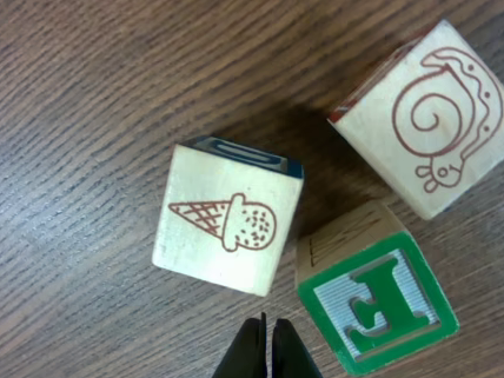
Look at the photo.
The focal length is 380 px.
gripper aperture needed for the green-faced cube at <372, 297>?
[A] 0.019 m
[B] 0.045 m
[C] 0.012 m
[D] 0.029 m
D
